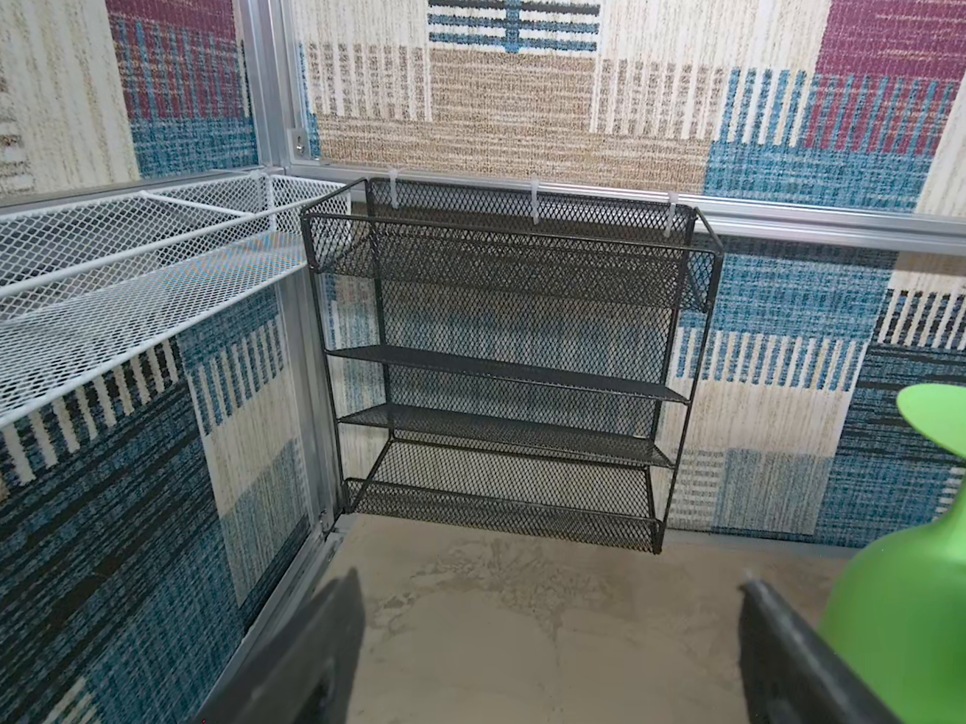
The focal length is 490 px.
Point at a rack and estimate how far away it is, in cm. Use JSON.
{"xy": [515, 419], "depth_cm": 59.4}
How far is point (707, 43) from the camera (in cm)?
45.2
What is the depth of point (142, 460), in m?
0.38
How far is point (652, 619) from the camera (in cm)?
51.6
